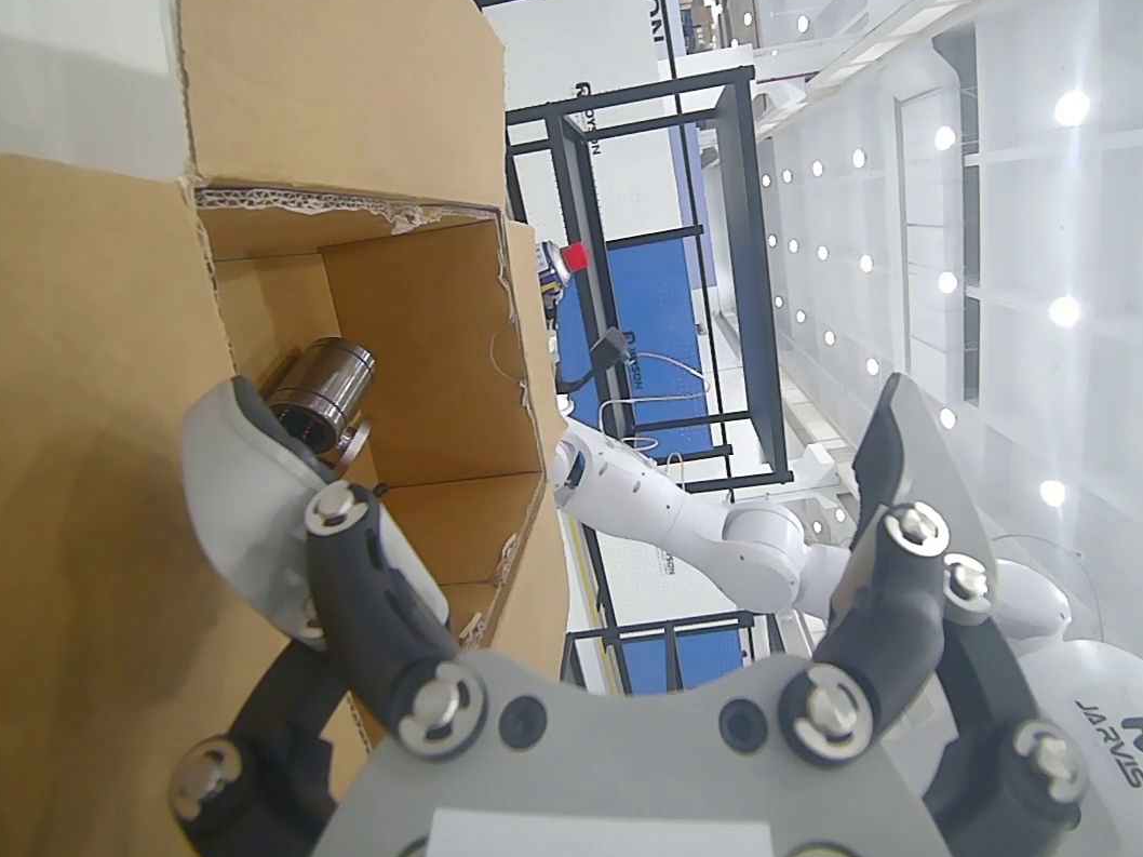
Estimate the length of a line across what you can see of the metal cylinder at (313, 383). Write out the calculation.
Real span ≈ 5.0 cm
Edges: (289, 368), (355, 411)
Span in pixels = √((355 − 289)² + (411 − 368)²) = 79 px
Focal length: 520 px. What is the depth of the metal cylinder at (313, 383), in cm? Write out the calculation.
Depth = focal length × real span ÷ span in pixels = 520 × 5.0 ÷ 79 = 32.9 cm
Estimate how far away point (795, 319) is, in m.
7.167
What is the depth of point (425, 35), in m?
0.237
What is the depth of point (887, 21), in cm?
445.9
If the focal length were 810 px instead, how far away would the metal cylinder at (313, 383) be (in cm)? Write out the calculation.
Depth = focal length × real span ÷ span in pixels = 810 × 5.0 ÷ 79 = 51.3 cm
